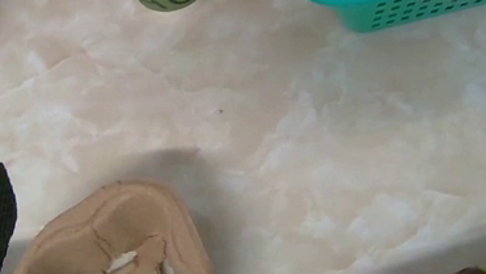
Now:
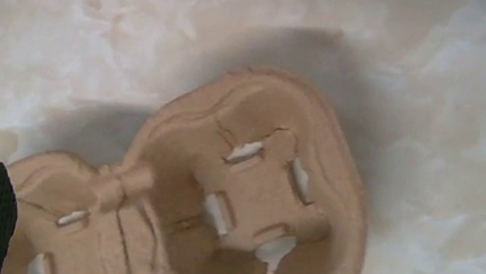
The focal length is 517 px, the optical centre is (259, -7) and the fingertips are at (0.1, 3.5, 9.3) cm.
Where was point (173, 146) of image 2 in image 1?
[57, 263]
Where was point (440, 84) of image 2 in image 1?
[274, 178]
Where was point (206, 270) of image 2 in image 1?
out of view
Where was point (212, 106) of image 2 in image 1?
[89, 218]
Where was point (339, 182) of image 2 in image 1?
[192, 260]
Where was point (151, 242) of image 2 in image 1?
out of view
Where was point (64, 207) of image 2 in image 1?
out of view
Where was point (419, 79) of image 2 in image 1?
[258, 176]
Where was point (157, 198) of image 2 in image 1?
out of view
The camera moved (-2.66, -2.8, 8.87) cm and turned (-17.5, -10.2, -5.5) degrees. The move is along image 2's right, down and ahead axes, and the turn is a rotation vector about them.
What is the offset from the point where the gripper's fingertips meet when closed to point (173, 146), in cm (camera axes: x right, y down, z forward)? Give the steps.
Same point in image 1: (57, 263)
Lens distortion: small
With the camera's turn undone = (57, 263) rotated by (17.5, 10.2, 5.5) degrees = (157, 64)
Disparity in y = 64 - 146 = -82 px
Pixels from centre = 64 - (-7) = 71 px
Depth = (focal length * move down - pixels from centre * move ahead) / disparity = (517 * (-2.8) - 71 * 8.87) / (-82) = (-1447.6 - 629.77) / (-82) = -2077.37 / (-82) = 25.3 cm
Right of the camera = (x - centre x) * depth / focal length = (173 - 259) * 25.3 / 517 = -4.2 cm
Down from the camera = (y - centre y) * depth / focal length = (146 - (-7)) * 25.3 / 517 = 7.5 cm
From the fingertips = (right, down, depth) - fingertips = (-4.2, 7.5, 25.3) - (0.1, 3.5, 9.3) = (-4.3, 4.0, 16.0) cm
Between the fingers? no
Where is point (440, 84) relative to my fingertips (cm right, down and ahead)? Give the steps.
Same point in image 1: (274, 178)
Lens distortion: small
With the camera's turn undone = (274, 178) rotated by (17.5, 10.2, 5.5) degrees = (355, 19)
Disparity in x = 355 - 440 = -85 px
Pixels from centre = 355 - 259 = 96 px
Depth = (focal length * move right - pixels from centre * move ahead) / disparity = (517 * (-2.66) - 96 * 8.87) / (-85) = (-1375.22 - 851.52) / (-85) = -2226.74 / (-85) = 26.2 cm
Right of the camera = (x - centre x) * depth / focal length = (440 - 259) * 26.2 / 517 = 9.2 cm
Down from the camera = (y - centre y) * depth / focal length = (84 - (-7)) * 26.2 / 517 = 4.6 cm
From the fingertips = (right, down, depth) - fingertips = (9.2, 4.6, 26.2) - (0.1, 3.5, 9.3) = (9.1, 1.1, 16.9) cm
Between the fingers? no
